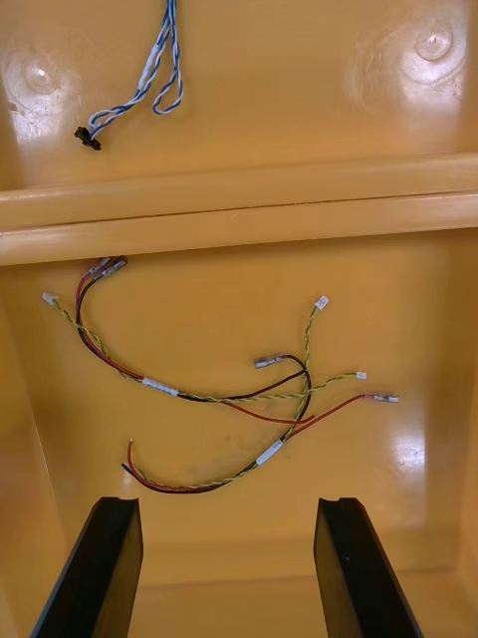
<question>For point (141, 491) and point (206, 143), how much farther from the camera is the first? Roughly is fine.</question>
<answer>Around 7 centimeters.</answer>
<question>At what distance from the camera does point (410, 204) appear? Roughly is fine.</question>
<answer>Around 16 centimeters.</answer>
<question>Find the distance between point (225, 348) and the camera. Roughly is fine.</question>
<answer>Around 25 centimeters.</answer>
<question>Please compute the straight-line distance between point (410, 204) and point (439, 152). Roughly is fine.</question>
<answer>Around 8 centimeters.</answer>
<question>I'd like the distance from the camera to point (439, 152). Roughly is fine.</question>
<answer>Around 22 centimeters.</answer>
<question>Calculate the distance from point (141, 491) to point (169, 343). Roughly is fine.</question>
<answer>Around 12 centimeters.</answer>
<question>distance from camera to point (162, 107)? Roughly is fine.</question>
<answer>Around 21 centimeters.</answer>
